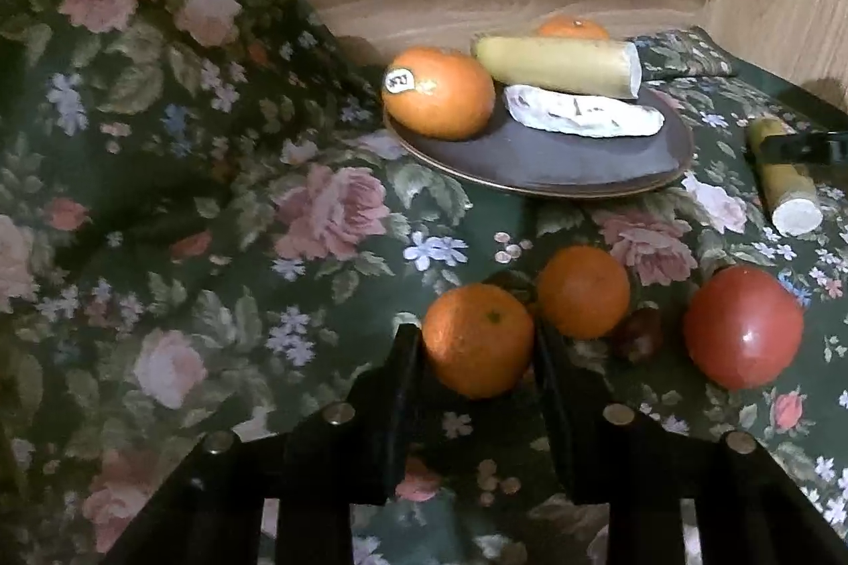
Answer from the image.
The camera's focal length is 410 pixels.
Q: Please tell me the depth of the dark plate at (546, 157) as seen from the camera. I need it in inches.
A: Close to 9.1 inches.
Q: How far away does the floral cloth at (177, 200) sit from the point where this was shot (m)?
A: Roughly 0.173 meters from the viewpoint.
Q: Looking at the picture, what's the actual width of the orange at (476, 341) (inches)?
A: roughly 1.2 inches
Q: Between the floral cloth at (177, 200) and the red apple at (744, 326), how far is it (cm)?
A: Roughly 25.9 centimeters.
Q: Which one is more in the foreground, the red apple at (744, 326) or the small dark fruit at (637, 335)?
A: The red apple is closest.
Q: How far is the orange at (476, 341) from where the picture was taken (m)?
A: About 0.108 meters.
